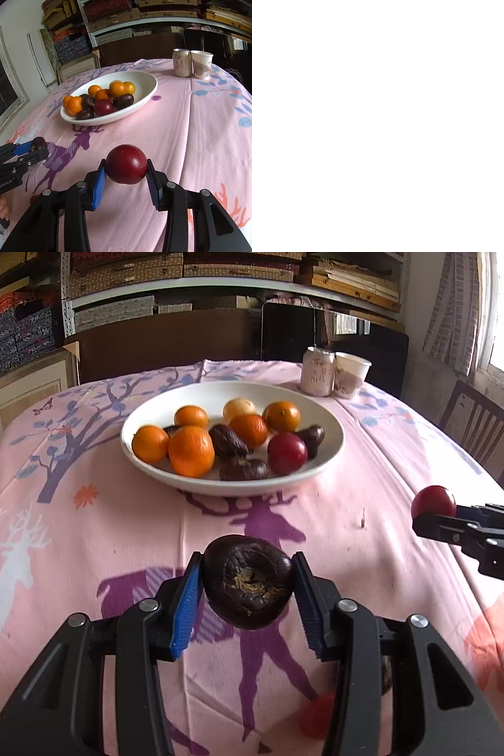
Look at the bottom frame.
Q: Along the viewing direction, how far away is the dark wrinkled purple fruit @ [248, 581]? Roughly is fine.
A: 10 centimetres.
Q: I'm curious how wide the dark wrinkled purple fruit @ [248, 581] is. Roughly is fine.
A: 4 centimetres.
